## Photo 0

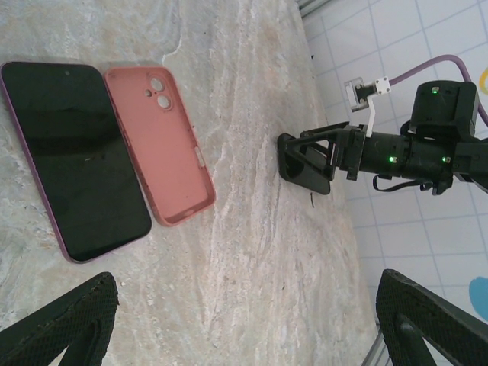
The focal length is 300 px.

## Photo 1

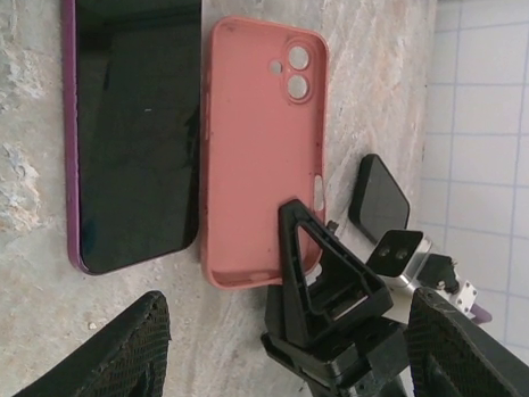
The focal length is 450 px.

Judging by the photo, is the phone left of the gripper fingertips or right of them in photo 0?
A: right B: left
B
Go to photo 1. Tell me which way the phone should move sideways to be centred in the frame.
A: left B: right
B
